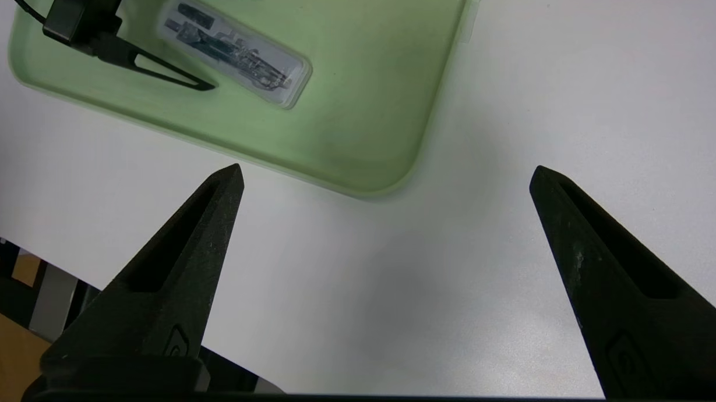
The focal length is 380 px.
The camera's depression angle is 74 deg.
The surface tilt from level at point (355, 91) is 1 deg.
